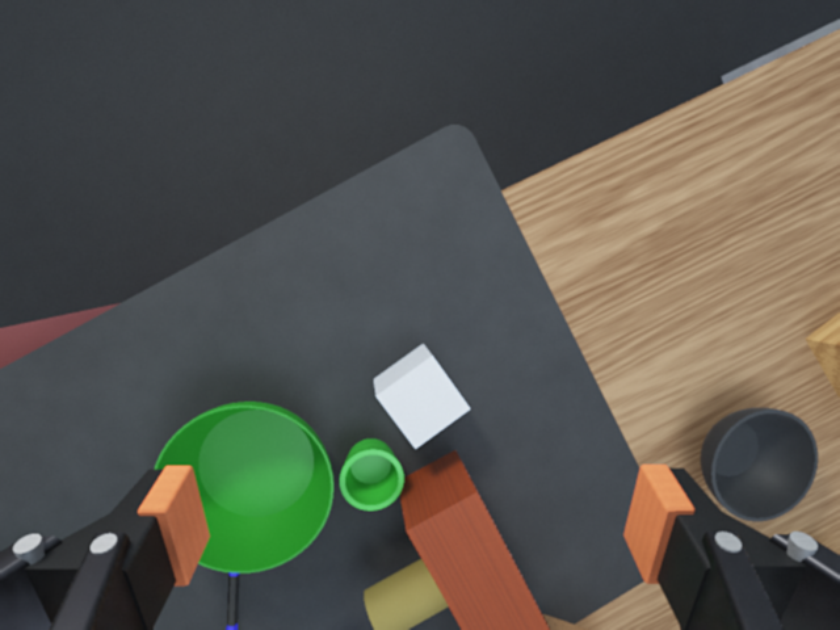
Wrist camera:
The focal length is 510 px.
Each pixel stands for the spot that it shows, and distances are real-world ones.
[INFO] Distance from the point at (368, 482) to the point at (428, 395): 3.9 inches
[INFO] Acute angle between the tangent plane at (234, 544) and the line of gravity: 20°
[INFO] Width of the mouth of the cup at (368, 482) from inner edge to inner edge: 1.5 inches
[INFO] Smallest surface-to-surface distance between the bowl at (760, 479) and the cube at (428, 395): 7.9 inches
